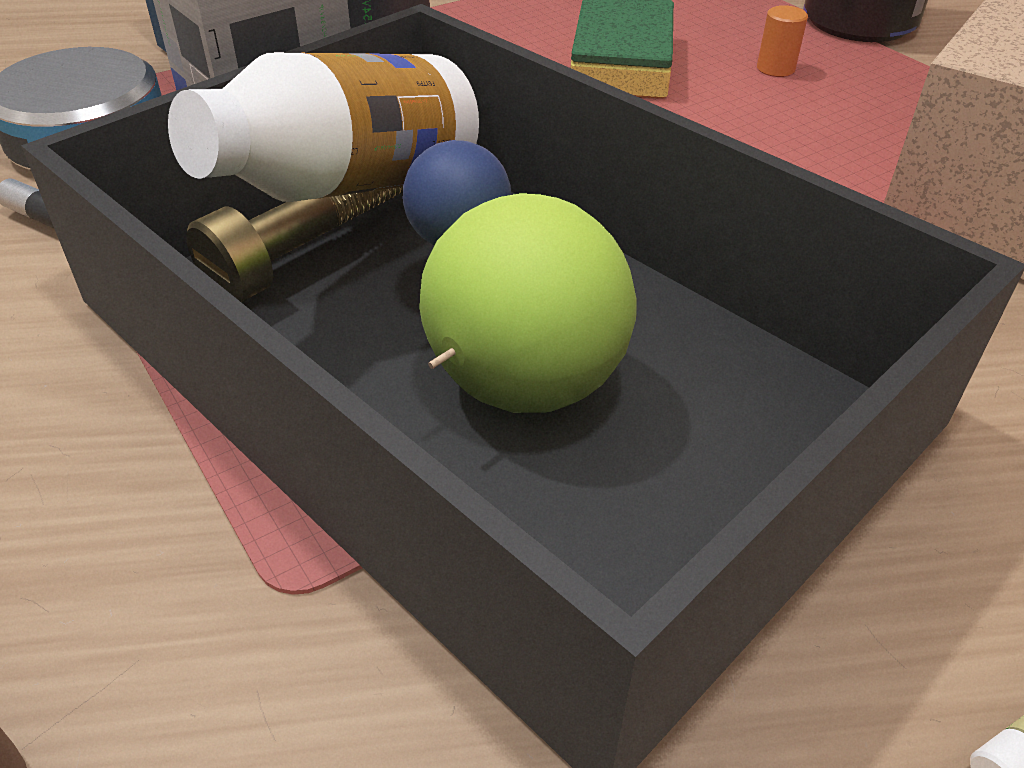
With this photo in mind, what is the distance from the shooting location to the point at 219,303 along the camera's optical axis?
0.278 m

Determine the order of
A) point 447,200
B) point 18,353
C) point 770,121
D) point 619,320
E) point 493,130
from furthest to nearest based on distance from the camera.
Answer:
point 770,121
point 493,130
point 18,353
point 447,200
point 619,320

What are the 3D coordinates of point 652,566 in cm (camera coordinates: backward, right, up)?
(-29.6, 4.6, -5.9)

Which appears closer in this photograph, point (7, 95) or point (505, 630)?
point (505, 630)

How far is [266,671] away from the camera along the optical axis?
27.4 centimetres

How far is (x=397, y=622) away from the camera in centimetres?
28.6

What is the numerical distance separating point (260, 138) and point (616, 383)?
0.161 m

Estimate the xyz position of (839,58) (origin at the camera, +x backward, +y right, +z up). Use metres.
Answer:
(-0.582, 0.209, 0.208)

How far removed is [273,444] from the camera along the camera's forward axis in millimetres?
302

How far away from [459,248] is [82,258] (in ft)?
0.539

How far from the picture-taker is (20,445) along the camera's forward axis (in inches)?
13.33

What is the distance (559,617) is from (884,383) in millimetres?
117

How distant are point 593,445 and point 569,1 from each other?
1.405ft

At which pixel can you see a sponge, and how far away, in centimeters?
(626, 44), 53.5 centimeters

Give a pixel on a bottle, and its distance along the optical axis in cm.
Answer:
(323,122), 32.9 cm

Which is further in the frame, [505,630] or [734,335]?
[734,335]

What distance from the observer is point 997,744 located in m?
0.246

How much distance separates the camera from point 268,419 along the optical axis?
0.961ft

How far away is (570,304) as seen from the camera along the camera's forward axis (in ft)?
0.964
